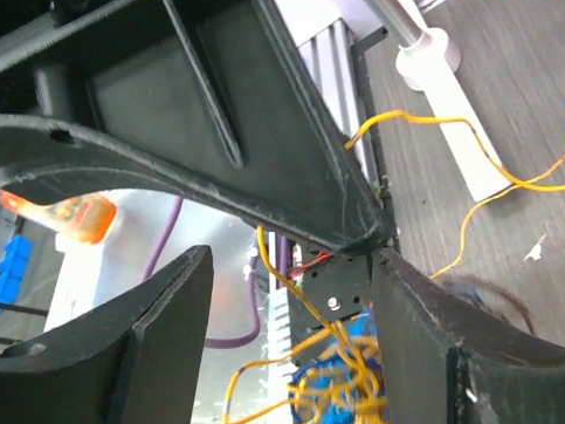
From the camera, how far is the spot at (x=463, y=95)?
It's 16.7 inches away.

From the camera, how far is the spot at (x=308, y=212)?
It's 4.5 inches away.

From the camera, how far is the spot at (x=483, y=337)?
It's 3.1 inches away.

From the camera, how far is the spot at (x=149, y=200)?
It's 30.1 inches away.

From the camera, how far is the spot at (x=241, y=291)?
It's 20.9 inches away.

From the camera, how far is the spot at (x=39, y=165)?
It's 5.9 inches away.

